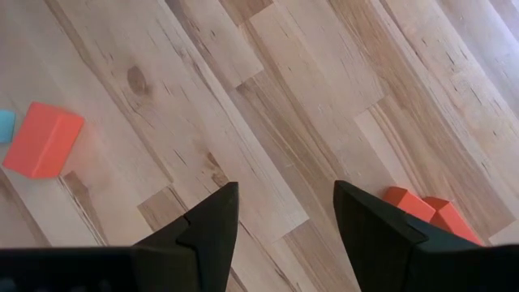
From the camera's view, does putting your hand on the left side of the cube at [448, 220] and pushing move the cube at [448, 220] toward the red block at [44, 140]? No
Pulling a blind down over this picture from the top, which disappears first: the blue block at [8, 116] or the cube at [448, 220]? The blue block
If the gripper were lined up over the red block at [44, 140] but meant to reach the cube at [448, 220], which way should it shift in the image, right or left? Right
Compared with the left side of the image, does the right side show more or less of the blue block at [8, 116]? Less
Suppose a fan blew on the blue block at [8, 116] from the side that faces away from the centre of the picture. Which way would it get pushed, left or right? Right
